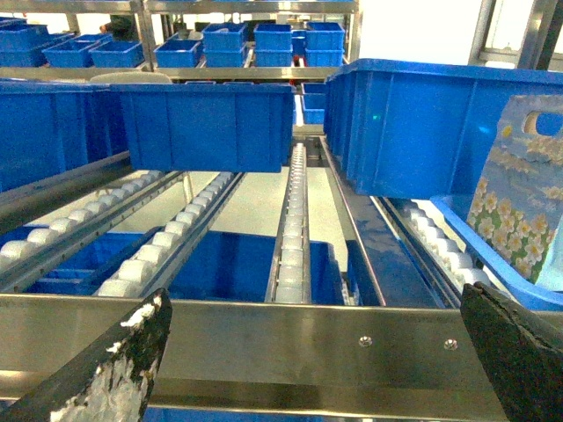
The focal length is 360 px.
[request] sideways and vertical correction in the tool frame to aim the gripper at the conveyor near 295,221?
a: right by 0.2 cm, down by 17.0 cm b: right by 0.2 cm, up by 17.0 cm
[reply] a
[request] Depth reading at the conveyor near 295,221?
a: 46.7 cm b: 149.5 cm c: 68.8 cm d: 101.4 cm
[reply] a
